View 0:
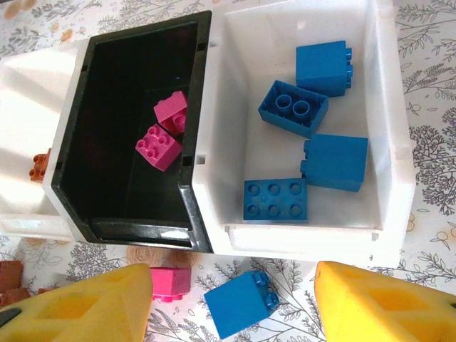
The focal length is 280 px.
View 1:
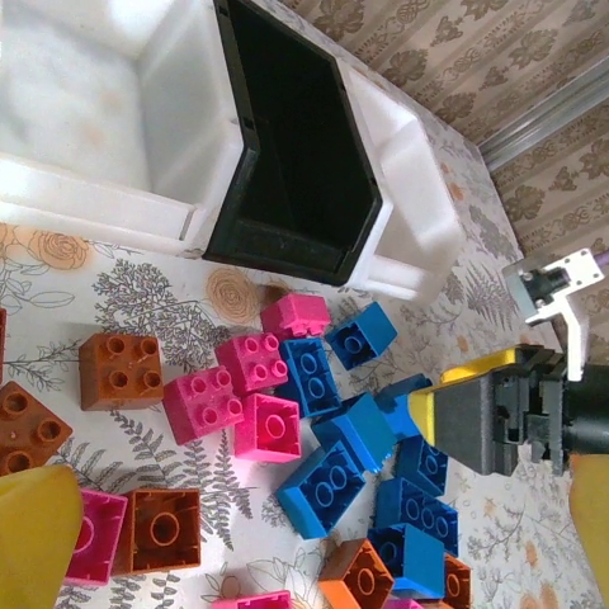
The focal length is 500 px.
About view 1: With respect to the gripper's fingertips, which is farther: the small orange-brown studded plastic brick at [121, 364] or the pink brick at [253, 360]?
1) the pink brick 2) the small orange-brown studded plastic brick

1)

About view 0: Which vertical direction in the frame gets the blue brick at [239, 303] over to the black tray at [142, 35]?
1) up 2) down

1)

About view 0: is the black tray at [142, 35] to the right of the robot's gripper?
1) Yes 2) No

2)

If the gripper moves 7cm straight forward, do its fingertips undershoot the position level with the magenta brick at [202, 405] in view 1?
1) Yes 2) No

1)

